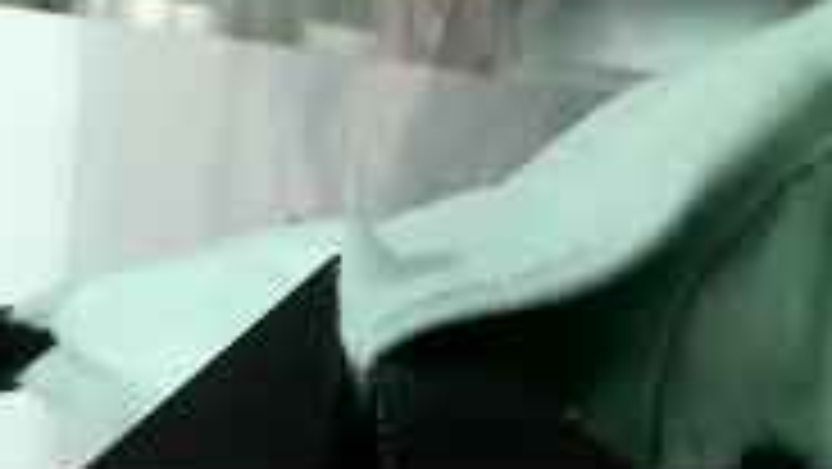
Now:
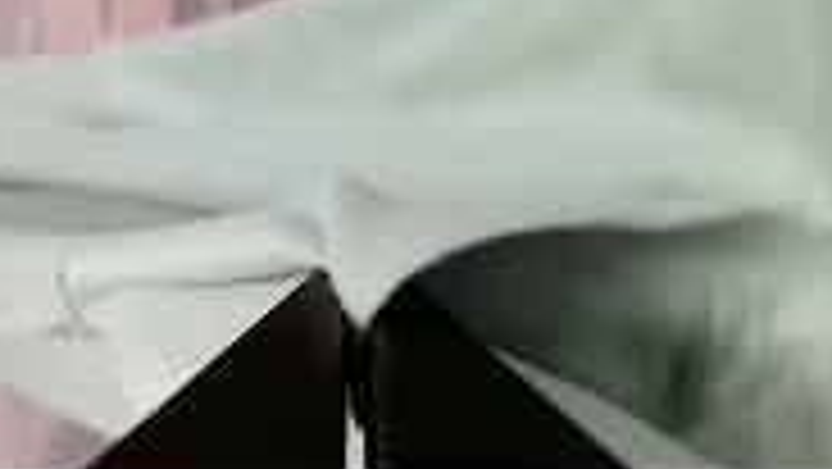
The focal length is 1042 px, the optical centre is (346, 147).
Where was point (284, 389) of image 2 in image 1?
on the gripper
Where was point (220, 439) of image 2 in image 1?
on the gripper
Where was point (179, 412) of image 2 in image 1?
on the gripper
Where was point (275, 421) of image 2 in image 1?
on the gripper
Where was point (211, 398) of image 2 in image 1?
on the gripper
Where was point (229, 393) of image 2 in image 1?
on the gripper
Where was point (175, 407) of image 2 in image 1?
on the gripper
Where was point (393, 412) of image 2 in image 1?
on the gripper
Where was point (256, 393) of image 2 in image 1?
on the gripper
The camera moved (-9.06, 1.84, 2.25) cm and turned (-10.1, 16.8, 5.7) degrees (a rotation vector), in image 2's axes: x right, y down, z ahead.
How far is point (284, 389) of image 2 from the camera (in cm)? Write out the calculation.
Same point in image 1: it moves with the camera, so can't triangulate
Depth by eye ≈ 14.0 cm
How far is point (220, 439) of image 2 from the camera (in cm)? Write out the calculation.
Same point in image 1: it moves with the camera, so can't triangulate
Depth by eye ≈ 12.9 cm
